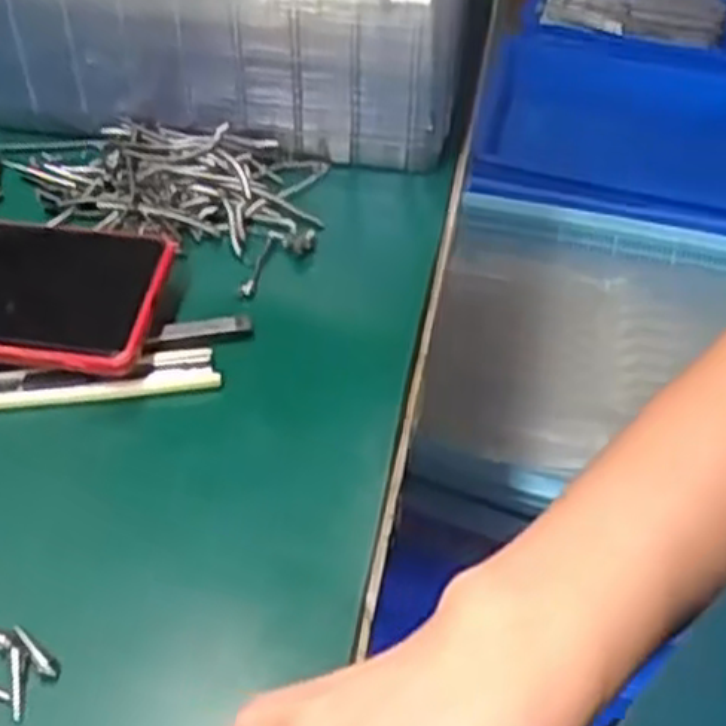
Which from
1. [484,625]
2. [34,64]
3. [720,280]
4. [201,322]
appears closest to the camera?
[484,625]

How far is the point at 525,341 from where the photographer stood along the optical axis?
2.628 ft

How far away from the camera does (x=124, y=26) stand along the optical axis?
18.64 inches

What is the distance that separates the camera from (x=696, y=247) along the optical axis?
2.871ft

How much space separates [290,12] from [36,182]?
0.156m

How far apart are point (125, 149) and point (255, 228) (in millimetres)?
78

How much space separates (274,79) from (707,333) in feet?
1.472

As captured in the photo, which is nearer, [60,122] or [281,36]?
[281,36]

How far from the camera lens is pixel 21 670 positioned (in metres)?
0.351

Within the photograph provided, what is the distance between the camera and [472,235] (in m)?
0.881

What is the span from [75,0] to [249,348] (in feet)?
0.590

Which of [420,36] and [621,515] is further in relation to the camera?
[420,36]

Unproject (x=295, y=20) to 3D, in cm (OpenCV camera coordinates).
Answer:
(-3.0, -15.2, 46.1)

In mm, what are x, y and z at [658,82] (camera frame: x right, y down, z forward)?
(409, -390, 1485)

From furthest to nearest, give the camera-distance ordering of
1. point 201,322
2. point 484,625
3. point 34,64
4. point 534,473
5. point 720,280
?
point 720,280
point 534,473
point 34,64
point 201,322
point 484,625

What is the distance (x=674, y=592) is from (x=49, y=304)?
69.8cm

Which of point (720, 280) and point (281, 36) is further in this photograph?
point (720, 280)

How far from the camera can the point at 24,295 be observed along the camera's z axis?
0.886 m

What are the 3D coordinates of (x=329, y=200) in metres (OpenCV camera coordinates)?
(-0.017, -0.080, 0.516)

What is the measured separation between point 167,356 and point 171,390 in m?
0.016

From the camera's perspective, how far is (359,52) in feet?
1.572

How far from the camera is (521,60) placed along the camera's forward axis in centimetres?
140.3

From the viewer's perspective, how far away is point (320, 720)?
287 millimetres
